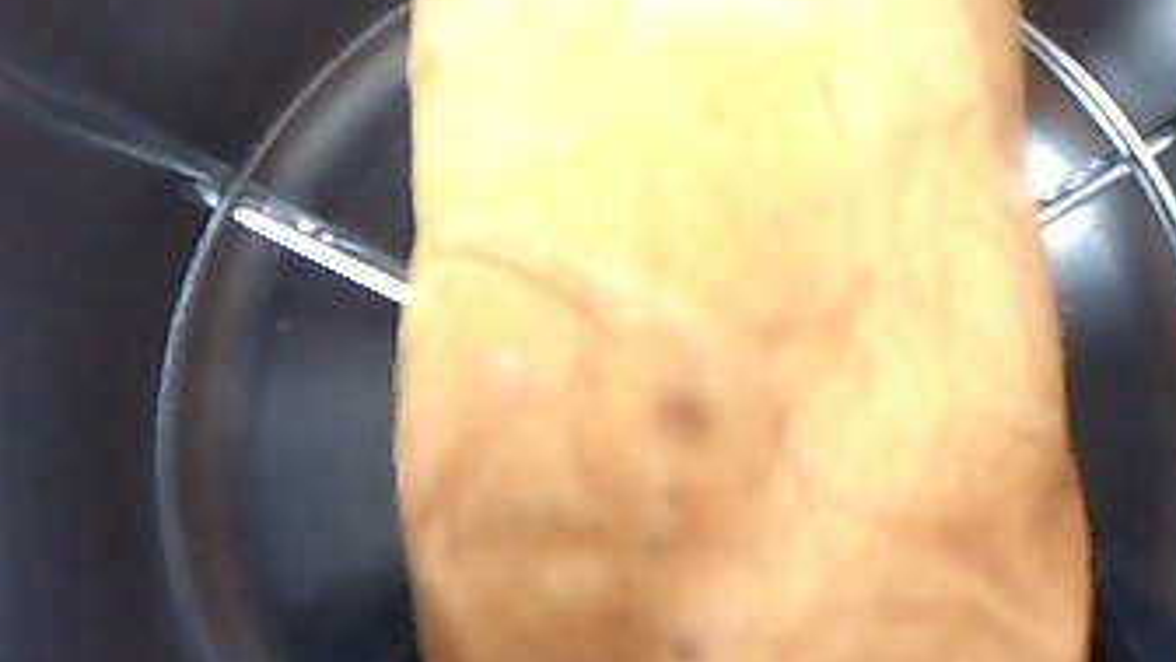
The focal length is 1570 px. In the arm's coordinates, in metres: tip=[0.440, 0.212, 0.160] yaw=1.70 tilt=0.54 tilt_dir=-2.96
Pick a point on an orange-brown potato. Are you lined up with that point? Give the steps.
Orange-brown potato: pixel (729, 359)
Spot straight below the gripper: (764, 626)
Gap right in the picture ≈ -0.003 m
Gap up in the picture ≈ 0.018 m
Picture right, in the arm's axes = (cos(yaw), sin(yaw)) = (cos(1.70), sin(1.70)) = (-0.129, 0.992)
Picture up, in the arm's axes = (-sin(yaw), cos(yaw)) = (-0.992, -0.129)
Move = gap right × picture right + gap up × picture up = -0.003 × (-0.129, 0.992) + 0.018 × (-0.992, -0.129) = (-0.017, -0.005) m
New position = tip + move = (0.440, 0.212) + (-0.017, -0.005) = (0.423, 0.207) m
Length of the move = √((-0.017)² + (-0.005)²) = 0.018 m
Lined up (within 0.02 m)? 0.018 < 0.02, so yes
